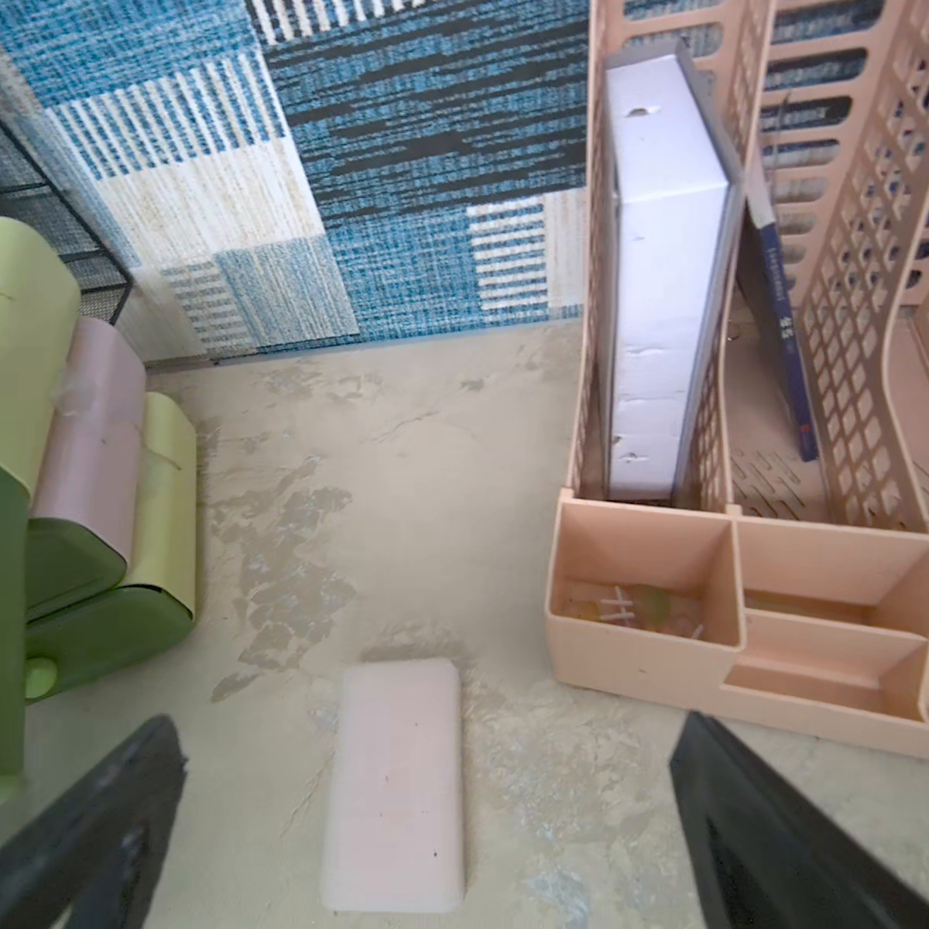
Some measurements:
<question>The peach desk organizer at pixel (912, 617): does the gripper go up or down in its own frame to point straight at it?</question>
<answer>down</answer>
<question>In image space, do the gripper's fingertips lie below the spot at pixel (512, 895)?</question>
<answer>no</answer>
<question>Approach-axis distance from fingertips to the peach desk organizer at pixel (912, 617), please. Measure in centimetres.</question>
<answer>12.5 centimetres</answer>
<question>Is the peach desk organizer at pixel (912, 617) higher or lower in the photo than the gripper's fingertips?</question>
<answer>higher</answer>
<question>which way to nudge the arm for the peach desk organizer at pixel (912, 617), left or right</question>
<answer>right</answer>
